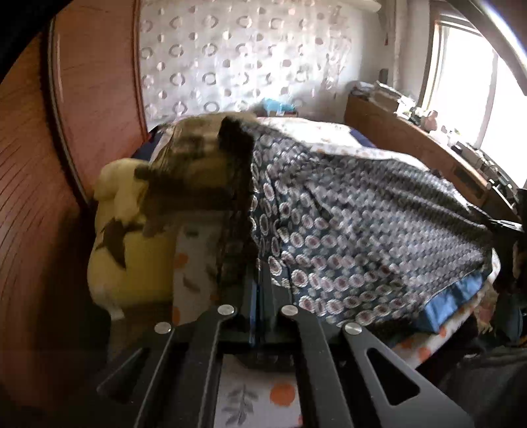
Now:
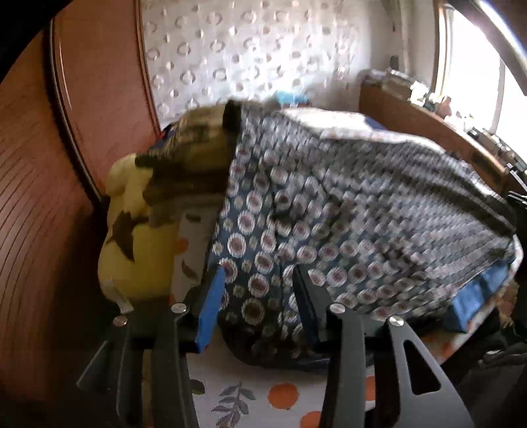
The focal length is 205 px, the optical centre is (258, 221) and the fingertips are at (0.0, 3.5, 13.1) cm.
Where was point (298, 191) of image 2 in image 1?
[295, 203]
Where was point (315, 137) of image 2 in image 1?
[305, 152]
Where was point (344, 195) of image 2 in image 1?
[332, 209]
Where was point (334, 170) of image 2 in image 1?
[323, 185]
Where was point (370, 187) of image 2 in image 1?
[355, 202]
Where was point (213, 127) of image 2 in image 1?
[208, 140]
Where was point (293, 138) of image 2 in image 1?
[287, 153]
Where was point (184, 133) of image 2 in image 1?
[179, 144]
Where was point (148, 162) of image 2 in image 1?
[146, 176]
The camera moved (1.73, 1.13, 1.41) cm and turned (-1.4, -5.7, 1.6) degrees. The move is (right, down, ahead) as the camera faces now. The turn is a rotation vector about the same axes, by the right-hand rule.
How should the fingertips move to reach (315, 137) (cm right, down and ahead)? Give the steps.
Match in image 1: (305, 152)
Lens distortion: too large to triangulate
Depth ≈ 27.6 cm
Right of the camera ≈ 8.4 cm
Down from the camera ≈ -12.5 cm
Offset = (right, down, depth) - fingertips = (8.4, -12.5, 27.6) - (0.0, 3.5, 13.1) = (8.4, -16.0, 14.5) cm
Would the fingertips close on that exact spot? no
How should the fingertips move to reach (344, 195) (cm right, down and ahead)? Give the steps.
Match in image 1: (332, 209)
Lens distortion: too large to triangulate
Depth ≈ 21.4 cm
Right of the camera ≈ 9.6 cm
Down from the camera ≈ -3.0 cm
Offset = (right, down, depth) - fingertips = (9.6, -3.0, 21.4) - (0.0, 3.5, 13.1) = (9.6, -6.5, 8.3) cm
Would the fingertips close on that exact spot? no
